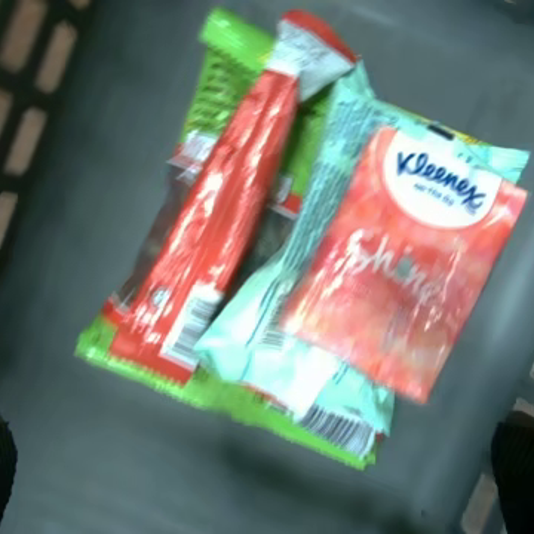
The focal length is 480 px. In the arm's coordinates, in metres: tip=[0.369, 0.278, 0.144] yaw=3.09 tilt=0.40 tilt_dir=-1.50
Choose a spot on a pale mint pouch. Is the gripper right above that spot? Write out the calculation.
Pale mint pouch: pixel (257, 356)
Where the gripper would land: (263, 347)
Offset right in the picture ≈ -0.003 m
Offset up in the picture ≈ -0.004 m
Picture right, in the arm's axes = (cos(yaw), sin(yaw)) = (cos(3.09), sin(3.09)) = (-0.999, 0.052)
Picture up, in the arm's axes = (-sin(yaw), cos(yaw)) = (-0.052, -0.999)
Move = offset right × picture right + offset up × picture up = -0.003 × (-0.999, 0.052) + (-0.004) × (-0.052, -0.999) = (0.003, 0.004) m
New position = tip + move = (0.369, 0.278) + (0.003, 0.004) = (0.372, 0.282) m
Distance to move = √(0.003² + 0.004²) = 0.005 m
Lined up (within 0.02 m)? 0.005 < 0.02, so yes
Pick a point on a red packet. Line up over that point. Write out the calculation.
Red packet: pixel (381, 303)
Where the gripper would land: (263, 347)
Offset right in the picture ≈ 0.036 m
Offset up in the picture ≈ 0.021 m
Picture right, in the arm's axes = (cos(yaw), sin(yaw)) = (cos(3.09), sin(3.09)) = (-0.999, 0.052)
Picture up, in the arm's axes = (-sin(yaw), cos(yaw)) = (-0.052, -0.999)
Move = offset right × picture right + offset up × picture up = 0.036 × (-0.999, 0.052) + 0.021 × (-0.052, -0.999) = (-0.037, -0.019) m
New position = tip + move = (0.369, 0.278) + (-0.037, -0.019) = (0.332, 0.259) m
Distance to move = √((-0.037)² + (-0.019)²) = 0.042 m
Lined up to begin with (within 0.02 m)? 0.042 ≥ 0.02, so no
